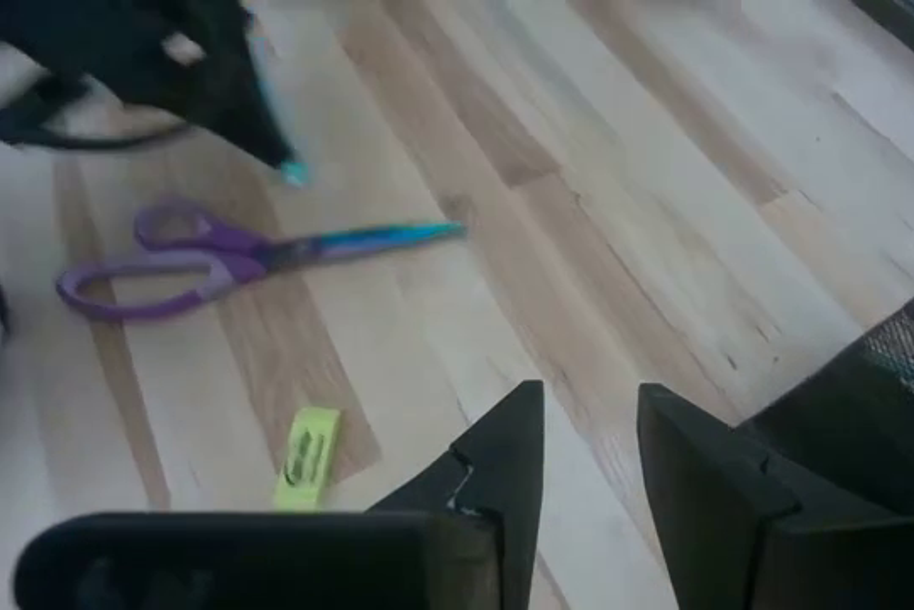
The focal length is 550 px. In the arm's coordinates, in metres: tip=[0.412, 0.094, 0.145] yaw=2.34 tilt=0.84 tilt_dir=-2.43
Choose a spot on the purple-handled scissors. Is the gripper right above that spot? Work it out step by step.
Purple-handled scissors: pixel (224, 251)
Where the gripper would land: (538, 509)
Error right in the picture ~ -0.172 m
Error up in the picture ~ 0.129 m
Picture right, in the arm's axes = (cos(yaw), sin(yaw)) = (cos(2.34), sin(2.34)) = (-0.696, 0.718)
Picture up, in the arm's axes = (-sin(yaw), cos(yaw)) = (-0.718, -0.696)
Move = error right * picture right + error up * picture up = -0.172 * (-0.696, 0.718) + 0.129 * (-0.718, -0.696) = (0.027, -0.213) m
Target = tip + move = (0.412, 0.094) + (0.027, -0.213) = (0.439, -0.119) m
Distance to move = sqrt(0.027**2 + (-0.213)**2) = 0.215 m
Lined up (within 0.02 m)? 0.215 >= 0.02, so no
